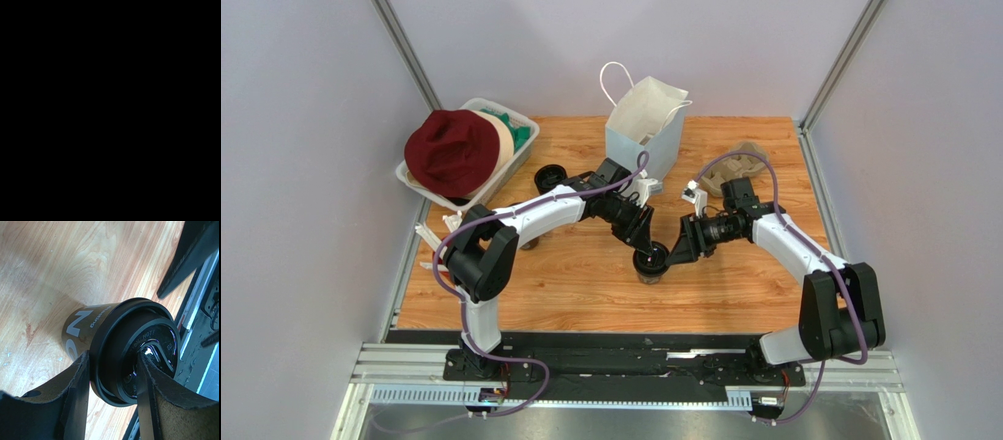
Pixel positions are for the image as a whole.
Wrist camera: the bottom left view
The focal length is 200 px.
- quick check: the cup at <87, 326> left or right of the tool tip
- Left.
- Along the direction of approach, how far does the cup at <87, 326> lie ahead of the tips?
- 25 millimeters.
